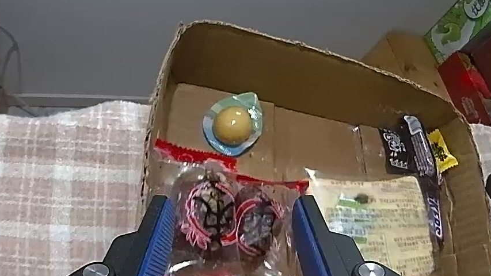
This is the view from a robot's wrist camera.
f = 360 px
Q: How far do you reckon the yellow round sweet seen at column 232, row 127 is from the cardboard box seen at column 327, row 103?
A: 8.9cm.
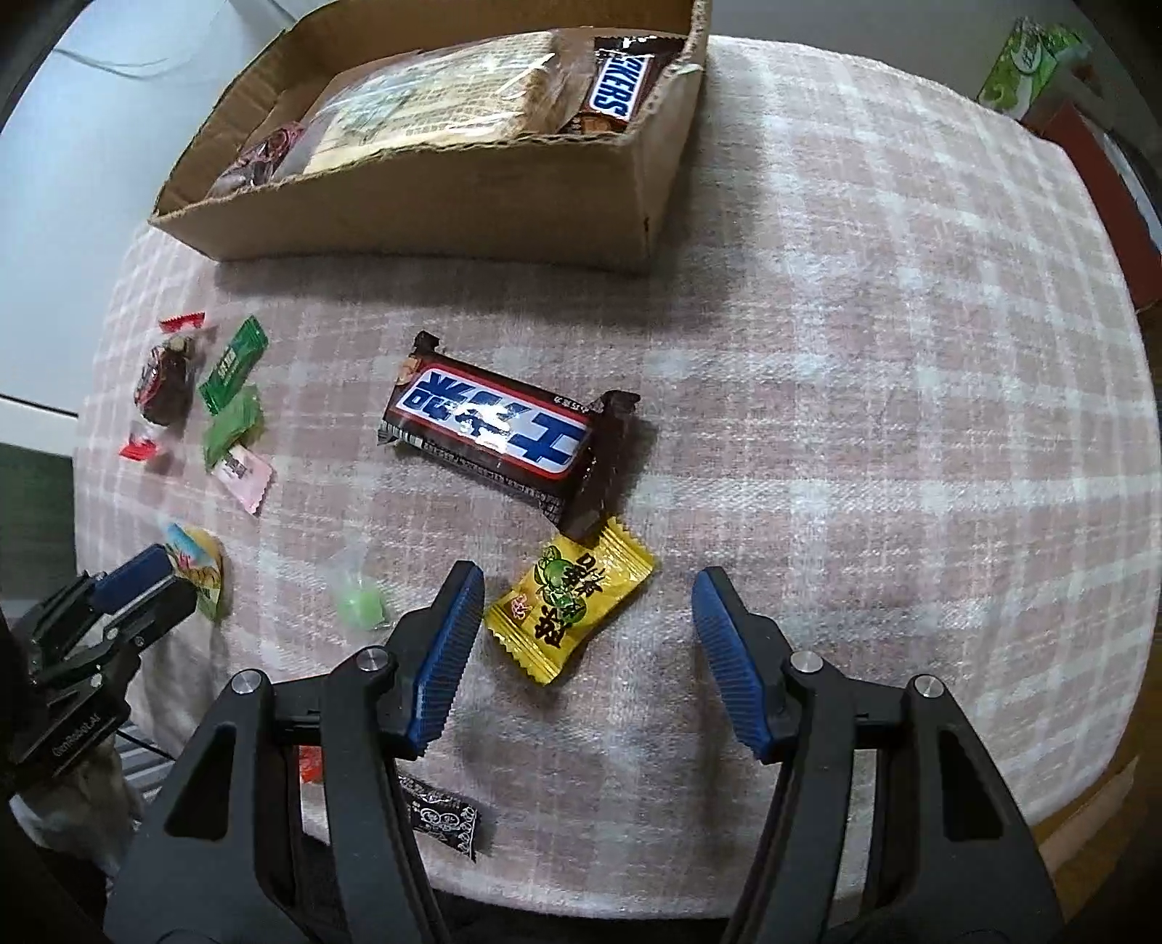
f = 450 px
Q: How far do you reckon the cardboard box seen at column 587, row 201 is from the yellow candy seen at column 574, row 584?
A: 9.8cm.
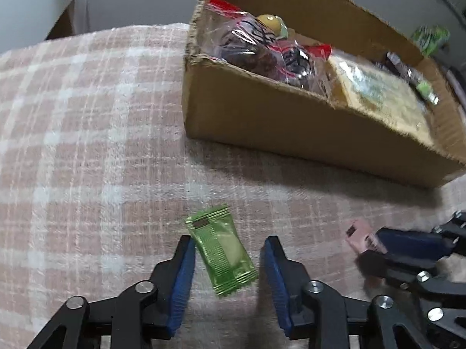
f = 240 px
Q: How far do you reckon the green packet seen at column 231, row 268 is from the cardboard box seen at column 231, row 105?
A: 8.1cm.
